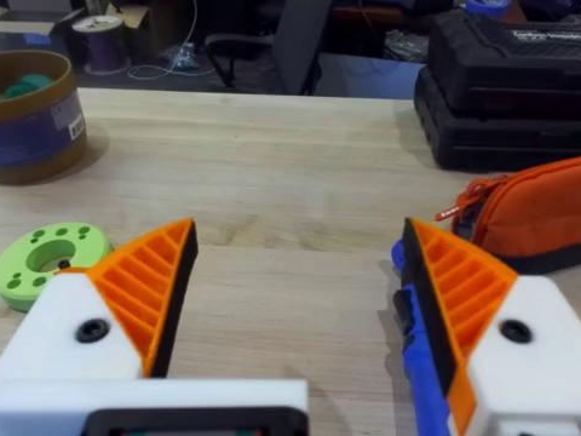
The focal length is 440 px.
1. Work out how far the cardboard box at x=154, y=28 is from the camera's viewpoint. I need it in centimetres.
The z-distance from the camera to the cardboard box at x=154, y=28 is 296.7 cm.
